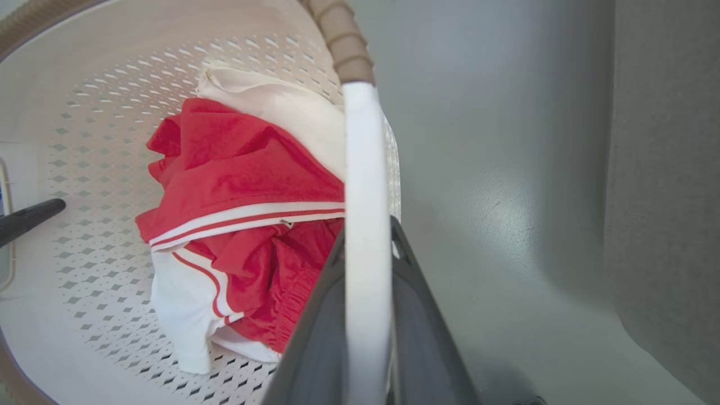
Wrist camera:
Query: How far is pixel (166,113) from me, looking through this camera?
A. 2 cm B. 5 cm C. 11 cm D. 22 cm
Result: D
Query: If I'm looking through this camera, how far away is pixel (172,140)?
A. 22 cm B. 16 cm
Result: A
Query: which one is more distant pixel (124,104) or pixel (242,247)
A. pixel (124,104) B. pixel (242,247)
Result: A
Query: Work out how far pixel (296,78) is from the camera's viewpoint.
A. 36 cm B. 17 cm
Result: B
